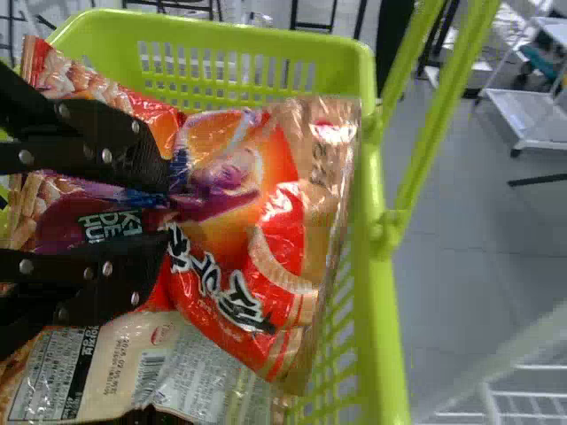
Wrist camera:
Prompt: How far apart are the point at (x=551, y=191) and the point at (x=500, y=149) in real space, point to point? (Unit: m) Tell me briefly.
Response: Somewhere around 0.33 m.

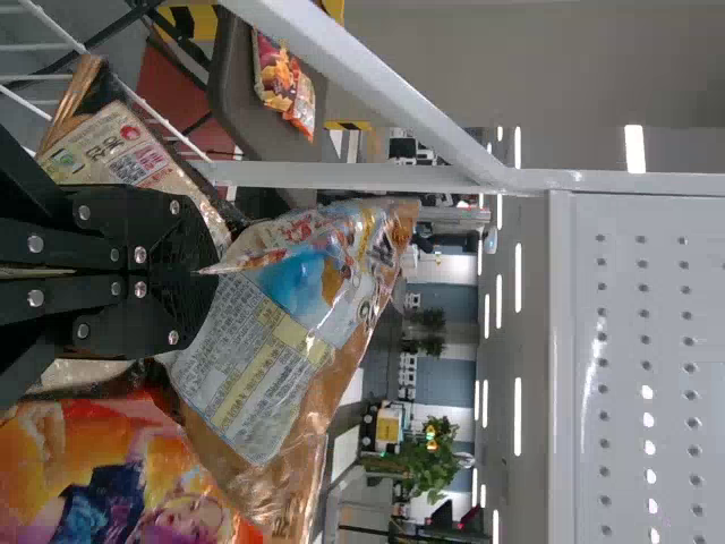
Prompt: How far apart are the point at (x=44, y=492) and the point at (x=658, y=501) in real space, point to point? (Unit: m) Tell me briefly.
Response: Somewhere around 0.34 m.

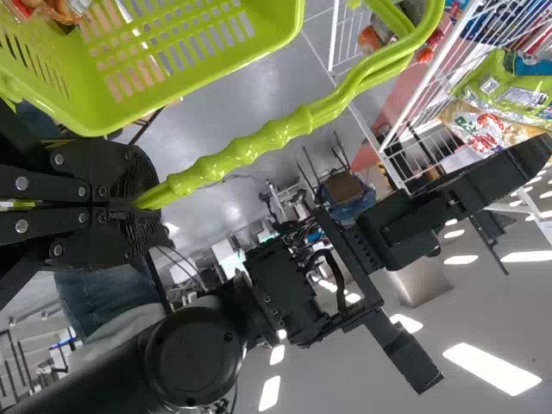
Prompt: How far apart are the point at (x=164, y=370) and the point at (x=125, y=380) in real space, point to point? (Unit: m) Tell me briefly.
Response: Somewhere around 0.03 m.

